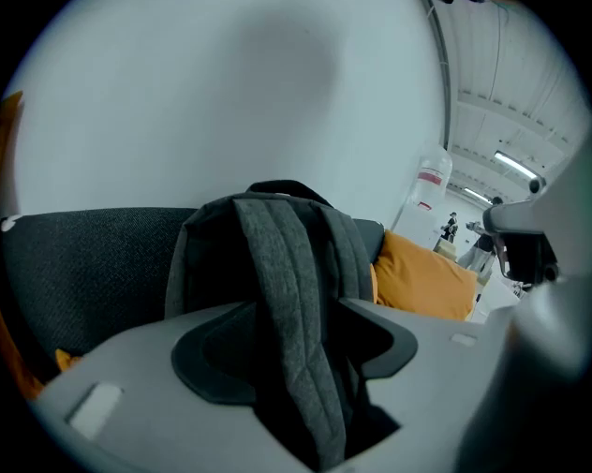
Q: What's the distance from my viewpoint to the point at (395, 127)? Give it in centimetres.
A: Approximately 41.4 cm.
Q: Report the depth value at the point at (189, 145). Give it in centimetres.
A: Approximately 13.7 cm.
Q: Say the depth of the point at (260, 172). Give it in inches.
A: Approximately 8.5 in.
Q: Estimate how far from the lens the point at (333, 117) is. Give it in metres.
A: Approximately 0.242 m.
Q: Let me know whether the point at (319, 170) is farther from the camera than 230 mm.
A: Yes.
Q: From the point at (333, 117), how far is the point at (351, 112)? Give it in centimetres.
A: Approximately 7.6 cm.
